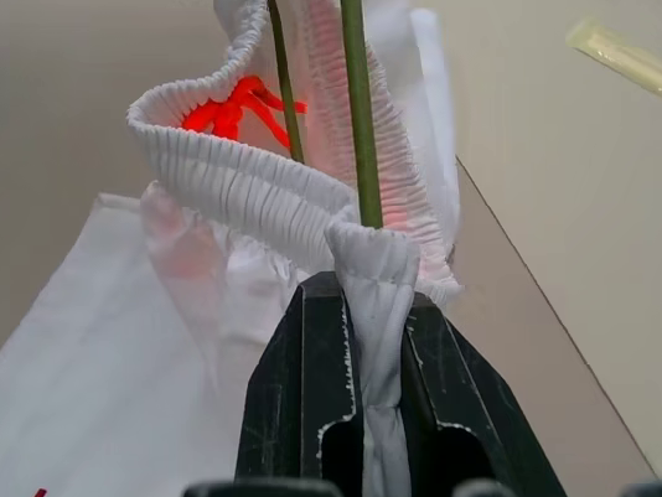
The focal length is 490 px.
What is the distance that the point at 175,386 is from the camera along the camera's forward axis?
0.771 ft

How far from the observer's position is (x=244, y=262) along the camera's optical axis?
0.117 meters

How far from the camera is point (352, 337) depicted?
68mm

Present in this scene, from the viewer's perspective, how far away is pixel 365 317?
2.89 inches

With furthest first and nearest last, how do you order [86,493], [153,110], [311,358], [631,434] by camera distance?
1. [631,434]
2. [86,493]
3. [153,110]
4. [311,358]

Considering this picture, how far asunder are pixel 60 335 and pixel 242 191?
0.601 feet

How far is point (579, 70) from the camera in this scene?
46.9 cm

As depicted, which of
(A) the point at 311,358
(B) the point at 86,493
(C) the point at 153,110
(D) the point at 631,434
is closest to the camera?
(A) the point at 311,358

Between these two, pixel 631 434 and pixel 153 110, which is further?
pixel 631 434

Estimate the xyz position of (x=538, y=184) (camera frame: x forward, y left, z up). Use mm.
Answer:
(368, -155, 48)

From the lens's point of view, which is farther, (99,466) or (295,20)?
(99,466)

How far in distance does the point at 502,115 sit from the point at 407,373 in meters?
0.380

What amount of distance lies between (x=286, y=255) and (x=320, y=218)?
0.013 metres

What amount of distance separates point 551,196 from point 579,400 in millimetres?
154

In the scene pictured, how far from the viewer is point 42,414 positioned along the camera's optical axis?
22.1 centimetres

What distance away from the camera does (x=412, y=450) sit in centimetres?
6.6

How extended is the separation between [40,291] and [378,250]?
0.789 ft

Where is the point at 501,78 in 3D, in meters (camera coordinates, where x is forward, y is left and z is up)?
(0.435, -0.150, 0.150)

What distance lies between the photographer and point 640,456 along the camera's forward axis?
0.266 meters

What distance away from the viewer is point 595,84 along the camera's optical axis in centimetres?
46.0

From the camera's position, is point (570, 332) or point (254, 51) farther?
point (570, 332)

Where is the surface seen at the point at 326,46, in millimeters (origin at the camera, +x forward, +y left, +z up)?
(142, 1, 58)

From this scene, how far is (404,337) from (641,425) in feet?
0.915
